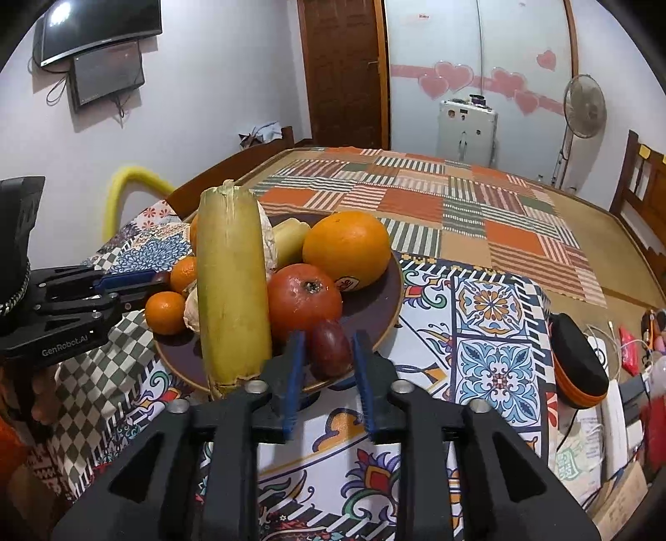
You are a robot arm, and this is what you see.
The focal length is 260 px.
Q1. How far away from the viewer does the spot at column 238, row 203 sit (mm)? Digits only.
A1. 127

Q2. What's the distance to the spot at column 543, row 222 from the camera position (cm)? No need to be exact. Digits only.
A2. 60

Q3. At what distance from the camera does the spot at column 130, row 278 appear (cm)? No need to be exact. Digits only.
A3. 16

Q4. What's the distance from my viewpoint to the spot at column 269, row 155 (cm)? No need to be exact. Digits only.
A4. 113

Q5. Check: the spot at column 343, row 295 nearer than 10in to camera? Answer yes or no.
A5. Yes.

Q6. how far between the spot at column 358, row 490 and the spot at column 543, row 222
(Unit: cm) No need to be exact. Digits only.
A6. 91

